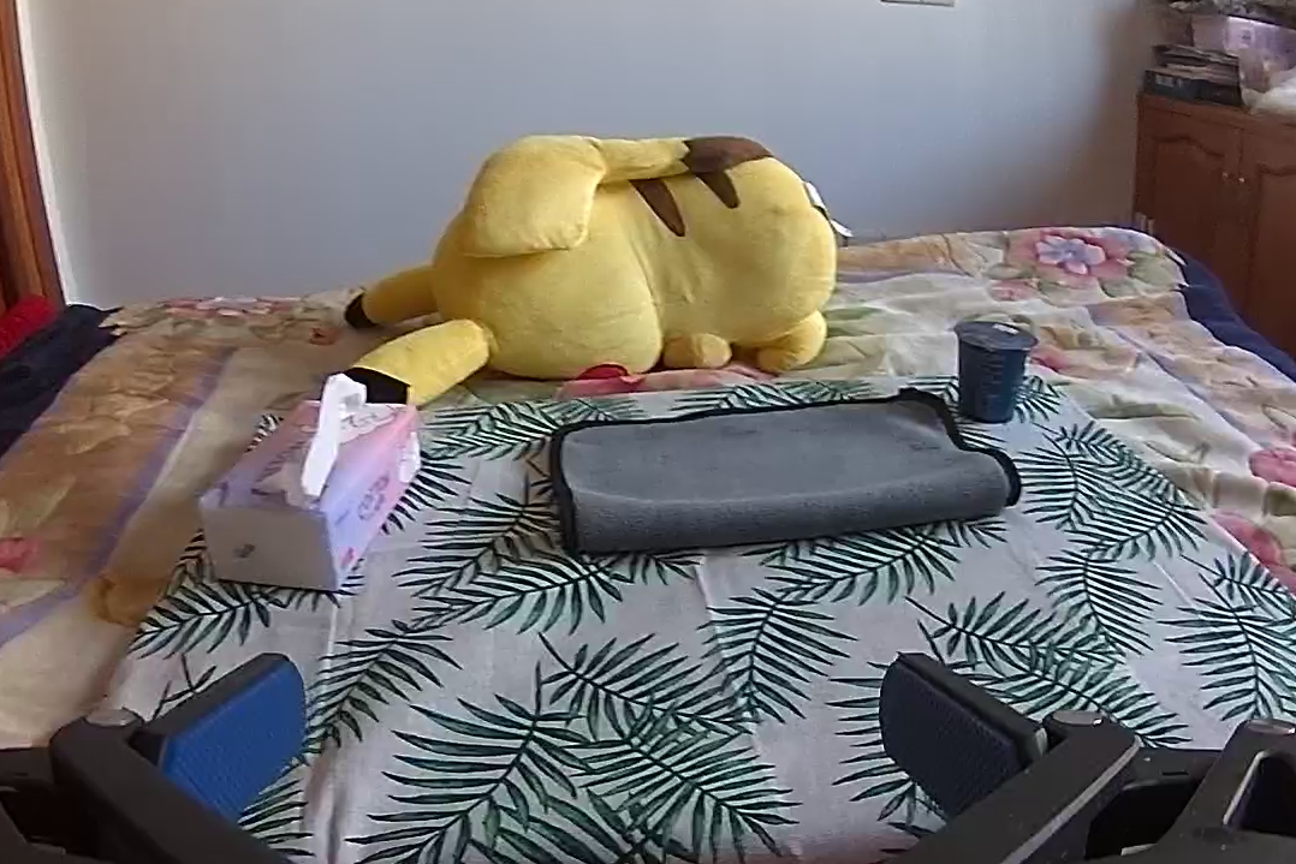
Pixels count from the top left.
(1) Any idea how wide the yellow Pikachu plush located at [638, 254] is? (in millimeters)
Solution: 207 mm.
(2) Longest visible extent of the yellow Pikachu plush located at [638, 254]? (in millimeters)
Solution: 366 mm.
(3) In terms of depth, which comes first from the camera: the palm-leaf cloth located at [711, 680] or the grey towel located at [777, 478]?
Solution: The palm-leaf cloth.
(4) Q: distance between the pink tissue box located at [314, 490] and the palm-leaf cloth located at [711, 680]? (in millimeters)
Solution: 226 mm.
